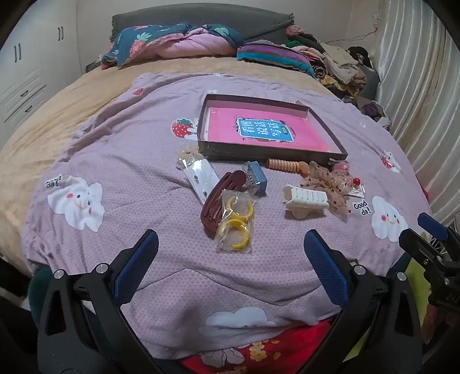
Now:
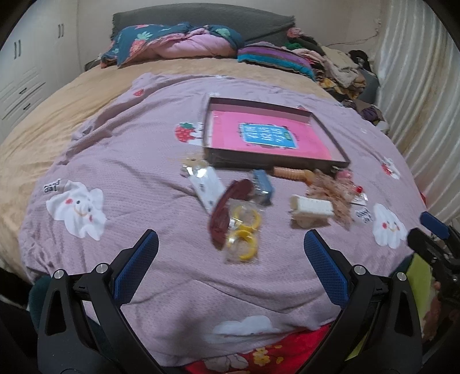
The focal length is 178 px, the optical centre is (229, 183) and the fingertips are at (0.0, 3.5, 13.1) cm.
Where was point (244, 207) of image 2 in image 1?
[238, 198]
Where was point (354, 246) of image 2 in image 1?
[351, 238]
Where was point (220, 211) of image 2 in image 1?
[214, 202]
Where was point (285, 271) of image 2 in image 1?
[279, 261]
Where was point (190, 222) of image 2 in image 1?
[184, 212]
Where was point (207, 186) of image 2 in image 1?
[201, 177]
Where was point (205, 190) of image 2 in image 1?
[200, 181]
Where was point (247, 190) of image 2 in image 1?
[241, 182]
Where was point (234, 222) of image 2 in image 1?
[227, 212]
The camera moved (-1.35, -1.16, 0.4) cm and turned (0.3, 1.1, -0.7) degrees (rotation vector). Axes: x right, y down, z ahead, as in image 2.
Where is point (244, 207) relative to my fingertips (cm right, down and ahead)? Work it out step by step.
Match in image 1: (238, 198)
Lens distortion: small
Corrected for the turn = (238, 198) rotated by (-0.3, -1.1, 0.7) degrees = (234, 199)
Parallax in x = 234 - 244 = -10 px
Pixels from centre = 234 - 229 = 5 px
Depth = (focal length · move right - pixels from centre · move ahead) / parallax = (178 · (-1.35) - 5 · 0.4) / (-10) = (-240.3 - 2) / (-10) = -242.3 / (-10) = 24.2 cm
Right of the camera = (x - centre x) · depth / focal length = (244 - 229) · 24.2 / 178 = 2.0 cm
Down from the camera = (y - centre y) · depth / focal length = (207 - 183) · 24.2 / 178 = 3.3 cm
Offset = (right, down, depth) - fingertips = (2.0, 3.3, 24.2) - (0.0, 3.5, 13.1) = (2.0, -0.2, 11.1) cm
Between the fingers? no
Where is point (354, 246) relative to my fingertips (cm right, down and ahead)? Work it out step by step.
Match in image 1: (351, 238)
Lens distortion: too large to triangulate
Depth by eye ≈ 22.3 cm
Right of the camera ≈ 20.3 cm
Down from the camera ≈ 10.3 cm
Offset = (right, down, depth) - fingertips = (20.3, 10.3, 22.3) - (0.0, 3.5, 13.1) = (20.3, 6.8, 9.2) cm
Between the fingers? no
